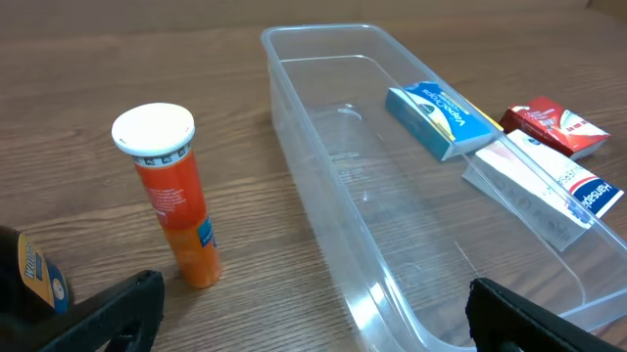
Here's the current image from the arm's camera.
- depth to pixel (396, 183) (cm): 32
- pixel (22, 20) z distance from camera (cm): 46
- the orange tube at (174, 197) distance to camera (cm): 16
- lens-to-pixel (582, 99) distance (cm): 47
- pixel (142, 252) camera range (cm): 24
- pixel (117, 317) vs pixel (40, 27) nearer camera: pixel (117, 317)
- estimated depth of pixel (440, 202) (cm): 30
- the orange tube at (174, 197) → pixel (396, 183) length (cm): 22
